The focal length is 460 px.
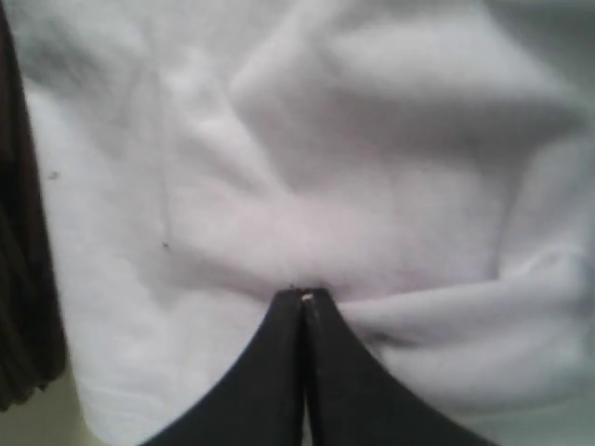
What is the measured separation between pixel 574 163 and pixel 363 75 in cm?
4.6

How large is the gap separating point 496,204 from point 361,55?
44 mm

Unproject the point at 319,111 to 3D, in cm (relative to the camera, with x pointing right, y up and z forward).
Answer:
(0.5, 2.1, 10.6)

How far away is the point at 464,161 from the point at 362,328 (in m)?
0.048

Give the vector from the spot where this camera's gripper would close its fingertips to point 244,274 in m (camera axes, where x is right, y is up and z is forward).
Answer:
(-0.015, 0.012, 0.004)

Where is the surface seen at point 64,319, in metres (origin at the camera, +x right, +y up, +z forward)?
(-0.078, -0.039, 0.155)

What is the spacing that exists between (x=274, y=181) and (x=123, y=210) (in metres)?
0.054

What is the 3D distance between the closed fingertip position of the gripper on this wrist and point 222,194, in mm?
40

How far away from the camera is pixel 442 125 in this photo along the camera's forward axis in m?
0.098

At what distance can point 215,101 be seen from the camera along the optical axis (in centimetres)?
11.7

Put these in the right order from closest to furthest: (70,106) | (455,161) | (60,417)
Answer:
(455,161) < (70,106) < (60,417)

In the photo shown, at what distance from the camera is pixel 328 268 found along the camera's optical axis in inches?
4.51

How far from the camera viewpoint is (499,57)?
89 mm

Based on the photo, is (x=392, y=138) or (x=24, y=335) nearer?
(x=392, y=138)

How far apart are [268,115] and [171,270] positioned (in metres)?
0.059

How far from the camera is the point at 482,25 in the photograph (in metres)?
0.088

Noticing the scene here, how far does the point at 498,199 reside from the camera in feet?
0.330

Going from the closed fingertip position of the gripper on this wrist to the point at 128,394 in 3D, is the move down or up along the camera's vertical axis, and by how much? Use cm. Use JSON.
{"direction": "down", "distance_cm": 3.1}

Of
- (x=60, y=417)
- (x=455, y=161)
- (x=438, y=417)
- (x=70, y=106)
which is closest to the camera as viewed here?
(x=438, y=417)

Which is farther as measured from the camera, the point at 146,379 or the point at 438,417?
the point at 146,379

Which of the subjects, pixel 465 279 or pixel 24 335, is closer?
pixel 465 279

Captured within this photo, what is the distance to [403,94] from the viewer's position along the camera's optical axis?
9.6 centimetres

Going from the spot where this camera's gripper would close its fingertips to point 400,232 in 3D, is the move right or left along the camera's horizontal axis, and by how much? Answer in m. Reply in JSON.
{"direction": "right", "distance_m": 0.023}

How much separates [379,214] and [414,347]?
0.112ft

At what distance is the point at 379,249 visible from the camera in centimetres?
11.1

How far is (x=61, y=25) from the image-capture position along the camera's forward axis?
12.7cm

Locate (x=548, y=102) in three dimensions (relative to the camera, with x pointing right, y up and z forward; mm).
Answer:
(49, 19, 89)
